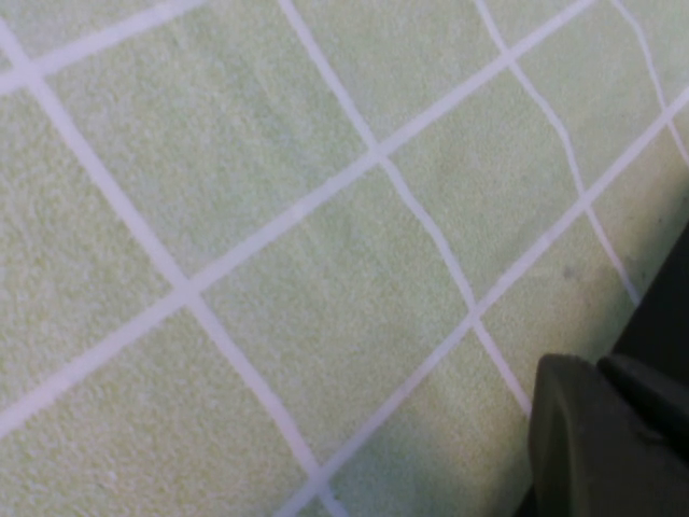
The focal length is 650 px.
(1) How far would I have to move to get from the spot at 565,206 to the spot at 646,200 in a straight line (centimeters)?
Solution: roughly 3.3 cm
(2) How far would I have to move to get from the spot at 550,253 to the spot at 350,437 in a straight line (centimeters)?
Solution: roughly 6.7 cm
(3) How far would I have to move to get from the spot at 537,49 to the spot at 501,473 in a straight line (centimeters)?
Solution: roughly 9.8 cm
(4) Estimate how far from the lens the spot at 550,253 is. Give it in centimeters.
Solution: roughly 14.9 cm
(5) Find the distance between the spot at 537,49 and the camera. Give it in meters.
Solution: roughly 0.156 m
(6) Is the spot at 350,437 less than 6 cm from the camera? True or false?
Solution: false
